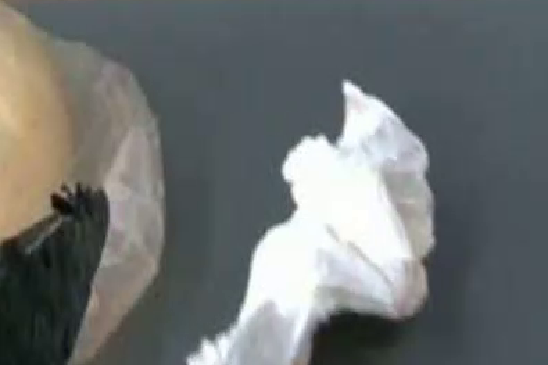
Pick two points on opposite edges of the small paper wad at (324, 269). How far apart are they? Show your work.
True span: about 3.7 cm
Opposite edges: (261, 238), (414, 313)
Apparent span = sqrt((414 - 261)^2 + (313 - 238)^2) = 170 px
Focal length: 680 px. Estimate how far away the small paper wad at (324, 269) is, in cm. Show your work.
Depth = focal length * true span / apparent span = 680 * 3.7 / 170 = 14.8 cm
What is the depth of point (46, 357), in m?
0.106
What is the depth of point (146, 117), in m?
0.206
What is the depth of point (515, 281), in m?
0.170
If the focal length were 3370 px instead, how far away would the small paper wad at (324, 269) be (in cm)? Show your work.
Depth = focal length * true span / apparent span = 3370 * 3.7 / 170 = 73.3 cm
